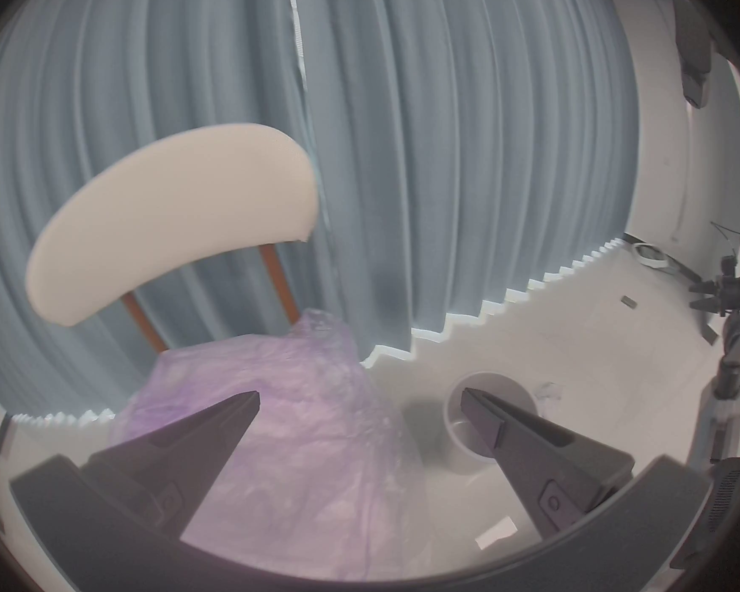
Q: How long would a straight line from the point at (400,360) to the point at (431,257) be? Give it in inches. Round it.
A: 16 in
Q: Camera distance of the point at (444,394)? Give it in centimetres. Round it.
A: 71 cm
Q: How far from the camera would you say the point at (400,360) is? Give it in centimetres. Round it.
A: 84 cm
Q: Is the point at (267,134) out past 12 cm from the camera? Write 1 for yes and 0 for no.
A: 1
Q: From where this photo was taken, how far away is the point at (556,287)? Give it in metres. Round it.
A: 1.06 m
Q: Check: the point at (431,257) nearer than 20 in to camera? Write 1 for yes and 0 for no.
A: 0
